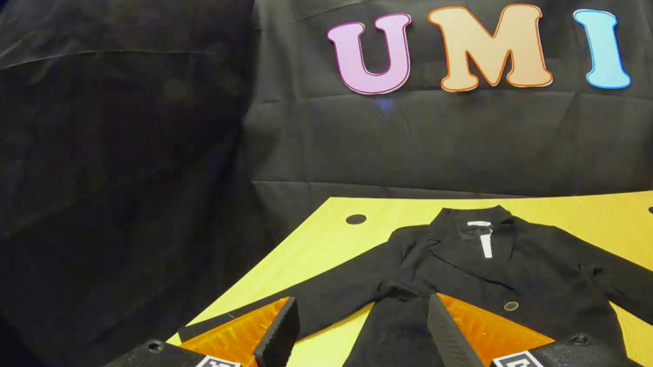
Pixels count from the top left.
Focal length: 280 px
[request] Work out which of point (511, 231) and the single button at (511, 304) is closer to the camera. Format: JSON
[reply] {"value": "single button at (511, 304)"}
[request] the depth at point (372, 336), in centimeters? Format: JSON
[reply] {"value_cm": 30.1}
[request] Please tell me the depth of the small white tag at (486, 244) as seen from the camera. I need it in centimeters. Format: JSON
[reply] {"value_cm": 41.1}
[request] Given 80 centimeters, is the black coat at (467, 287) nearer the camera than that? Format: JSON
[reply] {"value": true}
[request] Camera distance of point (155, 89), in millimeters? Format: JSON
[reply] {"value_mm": 623}
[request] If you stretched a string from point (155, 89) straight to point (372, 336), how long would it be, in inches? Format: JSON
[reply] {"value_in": 31.9}
